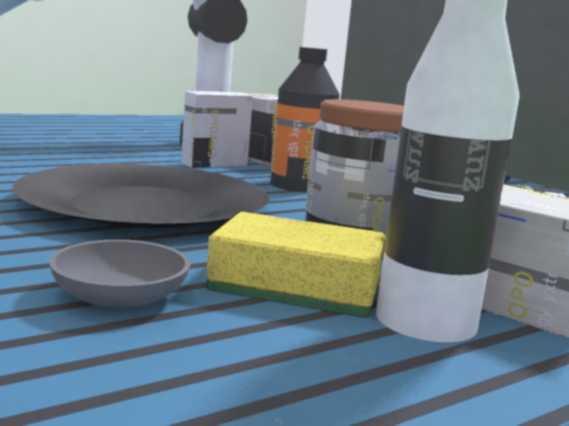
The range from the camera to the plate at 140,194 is sixty-three centimetres.
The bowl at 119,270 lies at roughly forty-three centimetres from the camera.
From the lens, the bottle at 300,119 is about seventy centimetres away.
